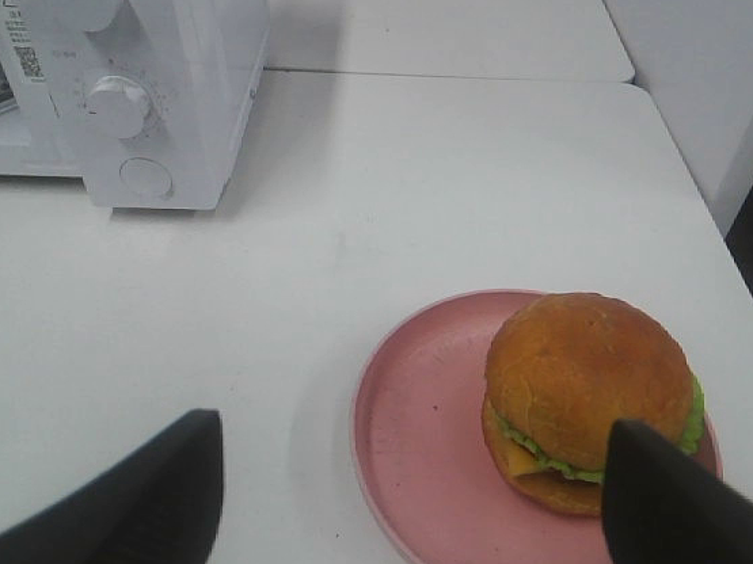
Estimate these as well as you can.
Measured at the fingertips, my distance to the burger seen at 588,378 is 19.4 cm.
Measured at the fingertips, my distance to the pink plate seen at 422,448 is 27.4 cm.
